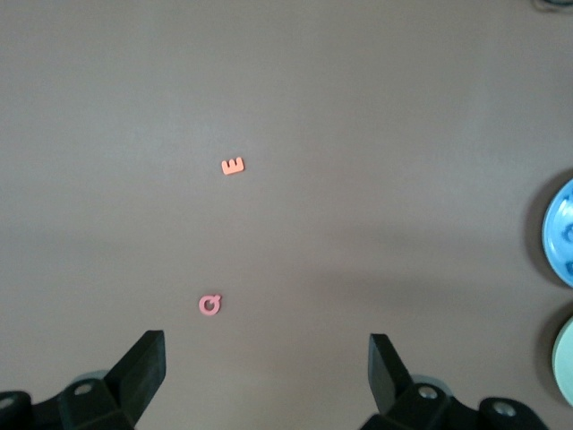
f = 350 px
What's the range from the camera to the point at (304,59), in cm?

Roughly 52.3 cm.

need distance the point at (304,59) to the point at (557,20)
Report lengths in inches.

Looks like 14.8 in.

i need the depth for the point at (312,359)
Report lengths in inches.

That's 22.3 in.

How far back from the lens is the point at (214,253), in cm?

That's 55.4 cm.

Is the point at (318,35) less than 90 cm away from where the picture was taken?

Yes.

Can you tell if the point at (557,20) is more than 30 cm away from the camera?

Yes.

